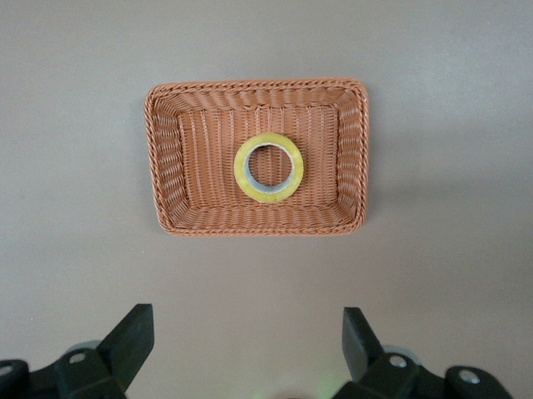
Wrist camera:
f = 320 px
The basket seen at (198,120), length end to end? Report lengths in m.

0.345m

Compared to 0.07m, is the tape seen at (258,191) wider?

yes

